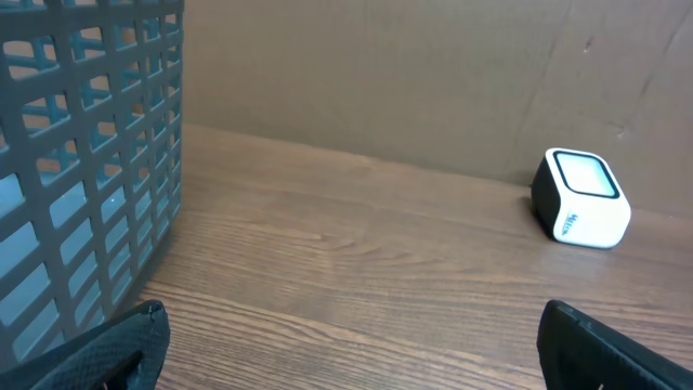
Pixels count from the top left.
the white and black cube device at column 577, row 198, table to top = 3 in
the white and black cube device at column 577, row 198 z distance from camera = 17 in
